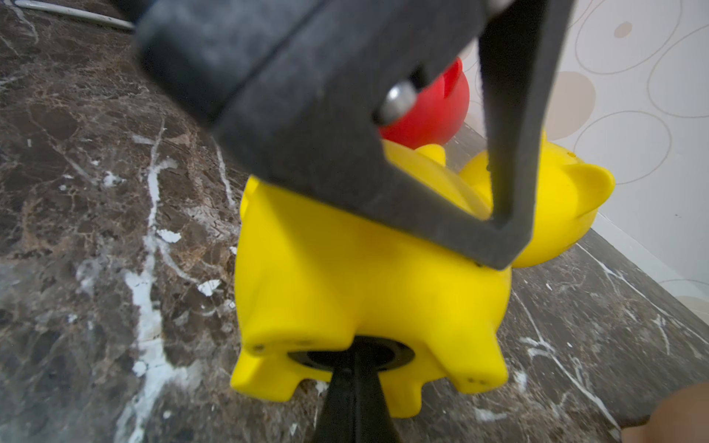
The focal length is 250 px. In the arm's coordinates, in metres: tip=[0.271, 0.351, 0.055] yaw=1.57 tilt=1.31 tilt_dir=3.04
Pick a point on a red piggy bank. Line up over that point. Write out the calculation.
Red piggy bank: at (441, 94)
Where the gripper would land: (354, 361)
Offset right in the picture ~ 0.069 m
Offset up in the picture ~ 0.214 m
Picture right, in the arm's axes = (cos(yaw), sin(yaw)) = (cos(1.57), sin(1.57)) = (0.001, 1.000)
Picture up, in the arm's axes = (-sin(yaw), cos(yaw)) = (-1.000, 0.001)
Move = offset right * picture right + offset up * picture up = 0.069 * (0.001, 1.000) + 0.214 * (-1.000, 0.001) = (-0.214, 0.069) m
Target = tip + move = (0.271, 0.351) + (-0.214, 0.069) = (0.057, 0.420) m
Length of the move = sqrt((-0.214)**2 + 0.069**2) = 0.225 m
Lined up before the move (within 0.02 m)? 0.225 >= 0.02, so no
